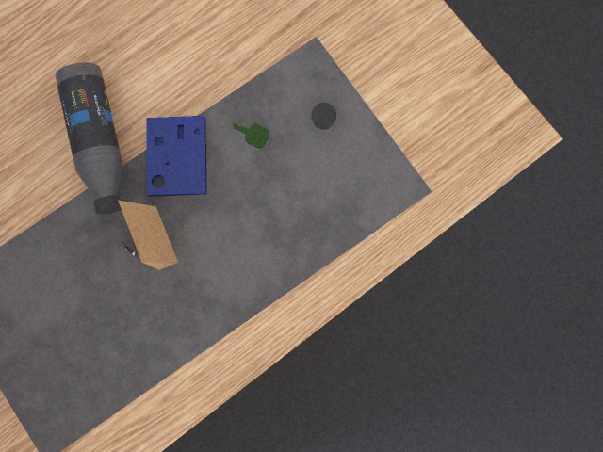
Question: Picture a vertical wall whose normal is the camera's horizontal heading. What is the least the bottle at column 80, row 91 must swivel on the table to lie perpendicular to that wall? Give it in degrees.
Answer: 10

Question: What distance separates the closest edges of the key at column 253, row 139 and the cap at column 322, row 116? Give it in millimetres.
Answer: 53

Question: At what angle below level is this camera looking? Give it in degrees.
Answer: 81

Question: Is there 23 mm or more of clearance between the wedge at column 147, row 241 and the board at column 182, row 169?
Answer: No

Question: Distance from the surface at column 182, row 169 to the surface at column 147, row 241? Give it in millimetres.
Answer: 108

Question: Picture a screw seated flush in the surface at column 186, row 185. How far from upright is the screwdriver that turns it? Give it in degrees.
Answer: 0

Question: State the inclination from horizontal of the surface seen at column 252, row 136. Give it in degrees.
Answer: 0

